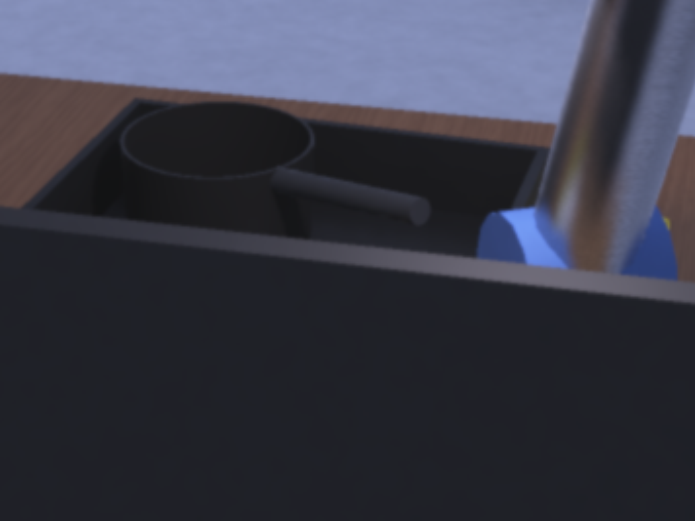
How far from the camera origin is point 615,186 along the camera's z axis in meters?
1.135

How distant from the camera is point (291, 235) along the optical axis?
1.525m

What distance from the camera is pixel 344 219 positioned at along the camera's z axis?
1.611 meters

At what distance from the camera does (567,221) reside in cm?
117.0

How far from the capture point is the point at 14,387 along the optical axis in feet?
2.983

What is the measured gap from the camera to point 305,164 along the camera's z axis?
1.513 meters

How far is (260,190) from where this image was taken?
147.8cm

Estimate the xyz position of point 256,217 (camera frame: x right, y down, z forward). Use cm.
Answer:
(-7.7, -3.6, 148.9)

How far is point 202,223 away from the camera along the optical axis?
148.2 centimetres

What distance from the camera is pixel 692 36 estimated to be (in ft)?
3.448
